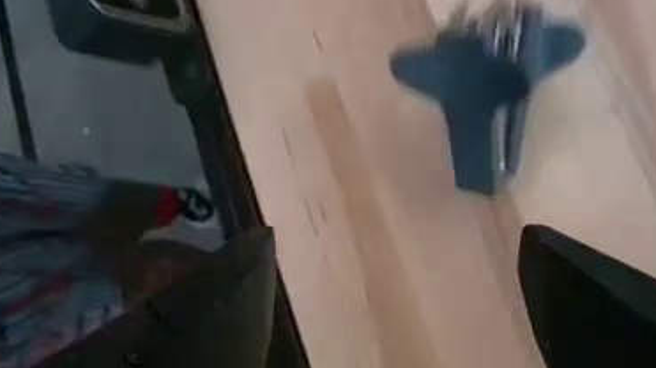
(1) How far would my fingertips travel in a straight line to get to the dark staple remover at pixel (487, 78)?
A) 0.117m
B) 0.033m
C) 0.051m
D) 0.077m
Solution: C
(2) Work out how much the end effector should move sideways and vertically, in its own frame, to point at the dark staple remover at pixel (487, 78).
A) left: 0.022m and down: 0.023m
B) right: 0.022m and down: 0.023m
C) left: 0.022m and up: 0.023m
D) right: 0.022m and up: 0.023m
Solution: D
